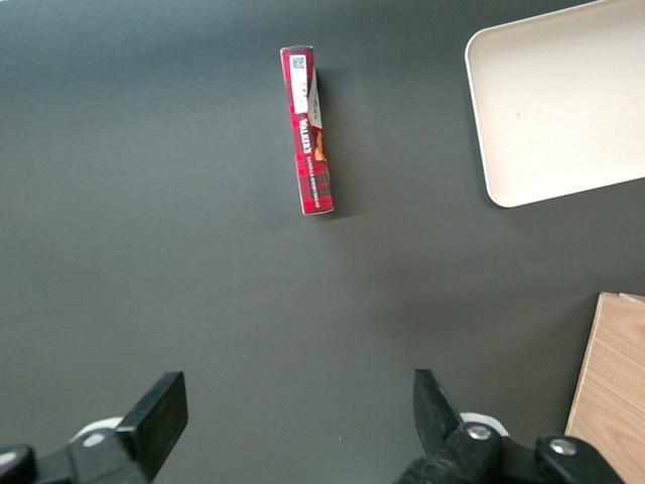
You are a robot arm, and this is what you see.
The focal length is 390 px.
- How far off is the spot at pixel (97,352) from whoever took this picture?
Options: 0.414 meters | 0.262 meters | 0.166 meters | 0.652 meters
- 0.652 meters
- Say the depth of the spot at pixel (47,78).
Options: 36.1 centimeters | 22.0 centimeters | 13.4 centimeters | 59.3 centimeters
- 59.3 centimeters
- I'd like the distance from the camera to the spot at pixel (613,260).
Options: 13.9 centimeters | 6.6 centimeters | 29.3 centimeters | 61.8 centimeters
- 61.8 centimeters
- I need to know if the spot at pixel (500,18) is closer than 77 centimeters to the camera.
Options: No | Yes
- Yes
